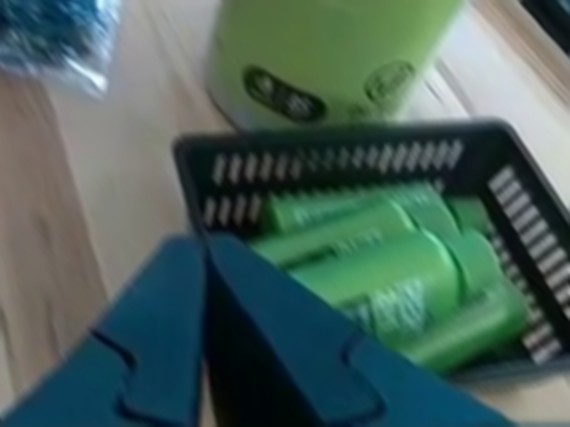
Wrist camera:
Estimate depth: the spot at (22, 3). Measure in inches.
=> approx. 15.6 inches
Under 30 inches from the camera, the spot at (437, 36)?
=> yes
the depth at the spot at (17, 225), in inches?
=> approx. 12.5 inches
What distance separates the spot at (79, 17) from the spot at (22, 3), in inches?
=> approx. 1.3 inches
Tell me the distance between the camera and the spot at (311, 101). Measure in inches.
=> approx. 13.8 inches
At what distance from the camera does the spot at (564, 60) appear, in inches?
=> approx. 19.6 inches
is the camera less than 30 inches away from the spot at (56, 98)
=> yes
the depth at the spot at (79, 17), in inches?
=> approx. 15.8 inches
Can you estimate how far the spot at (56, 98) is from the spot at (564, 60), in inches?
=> approx. 12.2 inches
